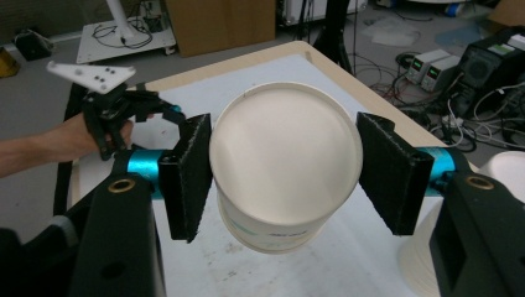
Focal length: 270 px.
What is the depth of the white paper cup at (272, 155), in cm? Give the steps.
Actual size ~ 5.2 cm
Edges: (225, 108), (331, 214)
Size in pixels = sqrt((331 - 225)**2 + (214 - 108)**2) = 150 px
Distance = focal length * actual size / size in pixels = 270 * 5.2 / 150 = 9.4 cm
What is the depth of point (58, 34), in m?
2.13
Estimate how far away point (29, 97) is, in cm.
165.2
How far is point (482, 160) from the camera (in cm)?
124.7
